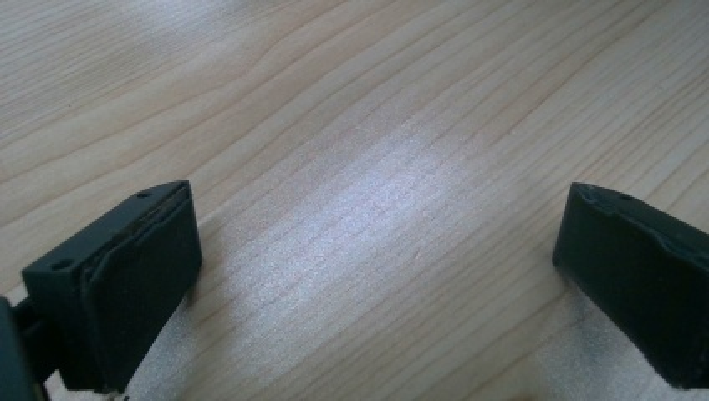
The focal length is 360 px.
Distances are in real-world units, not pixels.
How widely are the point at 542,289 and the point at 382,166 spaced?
0.055m

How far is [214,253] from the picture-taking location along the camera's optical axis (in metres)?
0.097

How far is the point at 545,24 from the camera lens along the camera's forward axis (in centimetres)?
13.2

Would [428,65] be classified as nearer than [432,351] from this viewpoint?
No

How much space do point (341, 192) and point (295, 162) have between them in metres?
0.017

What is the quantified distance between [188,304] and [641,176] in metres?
0.134

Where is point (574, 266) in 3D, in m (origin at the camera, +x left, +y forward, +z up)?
(-0.049, 0.080, -0.015)

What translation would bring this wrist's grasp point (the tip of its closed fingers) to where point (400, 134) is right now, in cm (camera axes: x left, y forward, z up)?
(-0.4, 0.1, 2.2)

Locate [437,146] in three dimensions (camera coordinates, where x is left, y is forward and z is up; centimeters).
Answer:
(-2.5, 11.1, 1.7)

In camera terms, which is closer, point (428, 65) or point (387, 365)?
point (387, 365)

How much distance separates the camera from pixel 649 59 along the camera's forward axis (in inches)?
4.97

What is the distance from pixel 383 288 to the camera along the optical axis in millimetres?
94

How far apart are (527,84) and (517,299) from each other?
0.236ft

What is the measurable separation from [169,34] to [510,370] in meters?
0.148

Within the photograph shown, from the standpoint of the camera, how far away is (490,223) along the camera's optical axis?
0.102 m

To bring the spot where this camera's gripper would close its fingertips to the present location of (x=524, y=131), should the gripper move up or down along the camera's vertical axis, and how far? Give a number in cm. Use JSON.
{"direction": "up", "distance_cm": 2.4}

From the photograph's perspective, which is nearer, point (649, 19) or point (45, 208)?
point (45, 208)

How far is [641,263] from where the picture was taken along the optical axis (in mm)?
62

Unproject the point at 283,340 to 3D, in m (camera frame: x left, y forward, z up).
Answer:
(0.018, 0.089, -0.034)

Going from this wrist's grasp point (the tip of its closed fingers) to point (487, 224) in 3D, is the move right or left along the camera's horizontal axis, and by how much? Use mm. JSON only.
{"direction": "right", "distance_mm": 27}

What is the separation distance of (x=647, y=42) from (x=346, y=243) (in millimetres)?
131

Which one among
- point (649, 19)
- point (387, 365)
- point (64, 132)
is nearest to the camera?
point (387, 365)

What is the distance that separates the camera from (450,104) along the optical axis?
4.59 inches

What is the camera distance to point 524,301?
9.4cm

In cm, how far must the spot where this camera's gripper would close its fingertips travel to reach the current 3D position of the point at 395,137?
2.1

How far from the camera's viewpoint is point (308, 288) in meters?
0.094

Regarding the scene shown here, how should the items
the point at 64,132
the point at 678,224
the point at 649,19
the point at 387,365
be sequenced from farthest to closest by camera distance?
the point at 649,19
the point at 64,132
the point at 387,365
the point at 678,224
